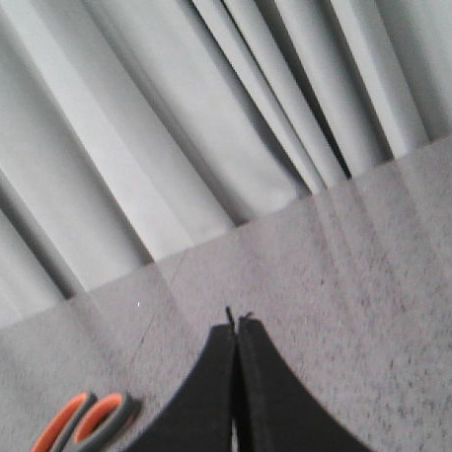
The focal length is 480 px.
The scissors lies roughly 0.27 m from the fingertips.
